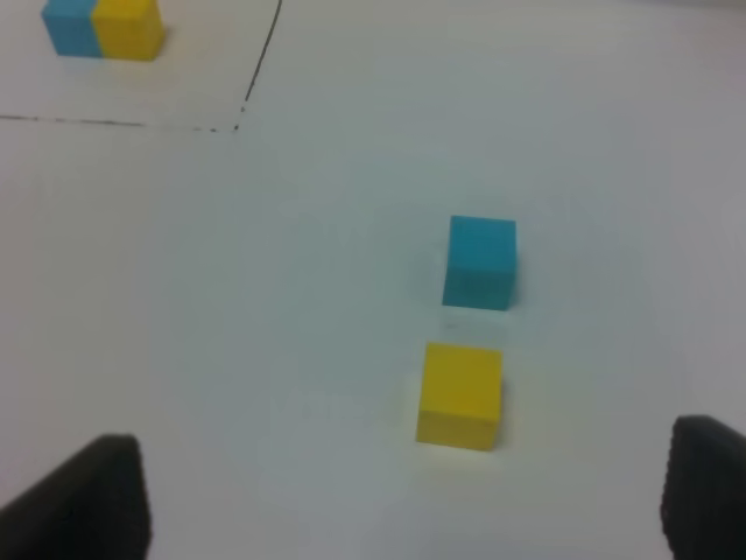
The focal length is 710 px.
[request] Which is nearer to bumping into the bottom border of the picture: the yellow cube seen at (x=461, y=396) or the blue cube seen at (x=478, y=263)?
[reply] The yellow cube.
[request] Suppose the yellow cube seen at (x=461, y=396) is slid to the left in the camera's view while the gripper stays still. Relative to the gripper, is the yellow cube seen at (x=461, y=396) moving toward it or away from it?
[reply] Toward it.
